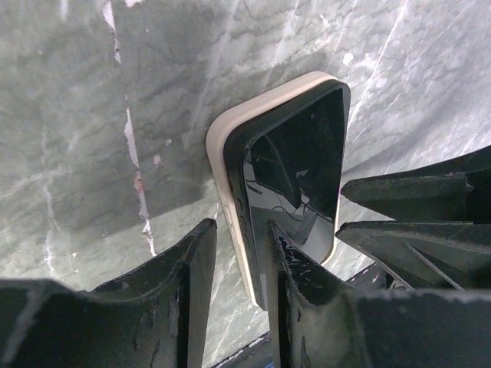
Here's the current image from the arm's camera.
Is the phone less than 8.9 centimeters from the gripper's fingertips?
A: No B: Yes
B
